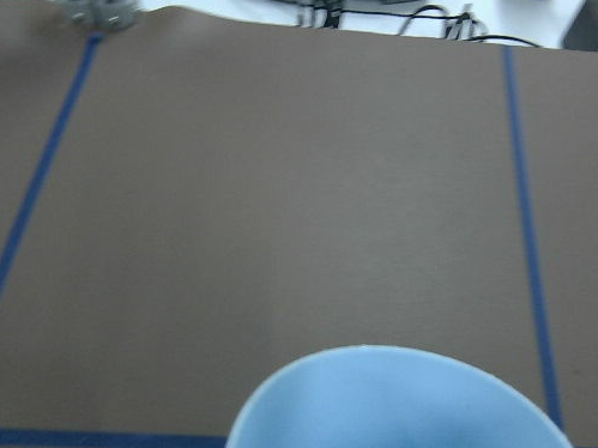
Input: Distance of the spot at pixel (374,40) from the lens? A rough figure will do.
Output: 56cm
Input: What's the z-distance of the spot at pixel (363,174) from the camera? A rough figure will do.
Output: 47cm
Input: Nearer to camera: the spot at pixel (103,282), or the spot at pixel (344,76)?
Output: the spot at pixel (103,282)
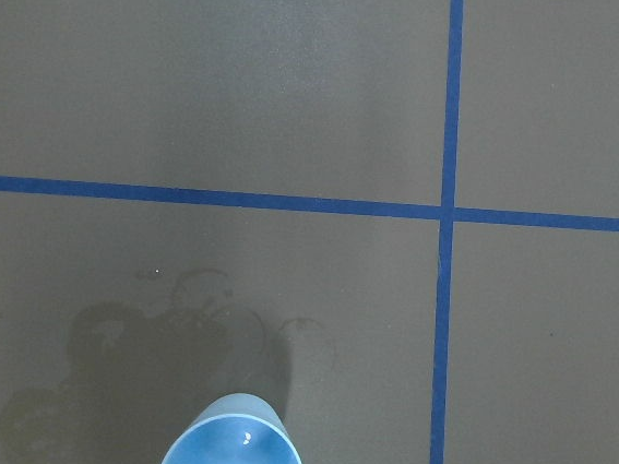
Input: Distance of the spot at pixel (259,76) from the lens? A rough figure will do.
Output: 35cm
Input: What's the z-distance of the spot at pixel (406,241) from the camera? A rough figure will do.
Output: 36cm
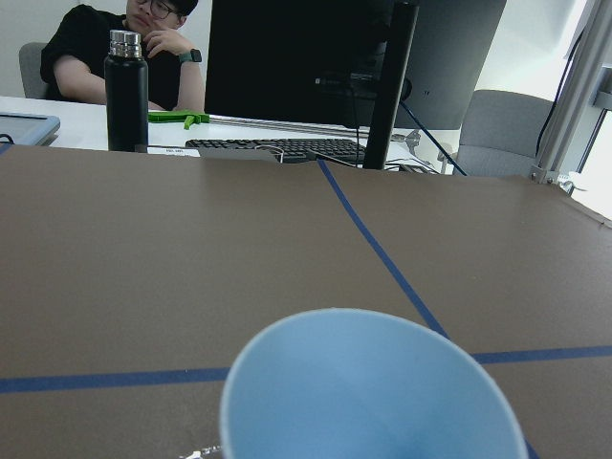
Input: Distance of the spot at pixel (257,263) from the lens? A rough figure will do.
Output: 37cm
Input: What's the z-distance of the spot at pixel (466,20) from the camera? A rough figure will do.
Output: 77cm
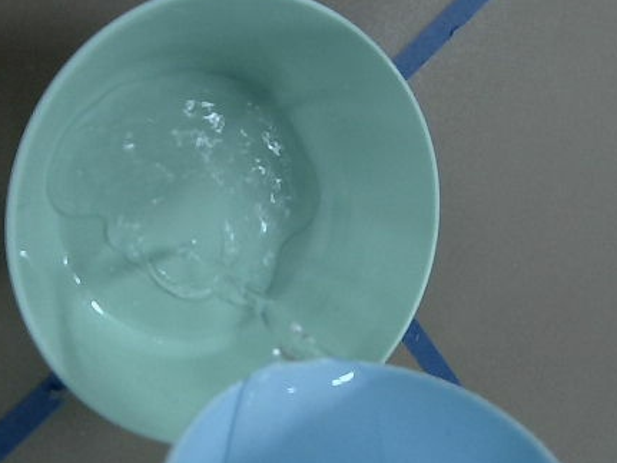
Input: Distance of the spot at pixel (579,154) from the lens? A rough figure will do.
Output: 29cm
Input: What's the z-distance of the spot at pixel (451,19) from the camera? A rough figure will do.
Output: 24cm
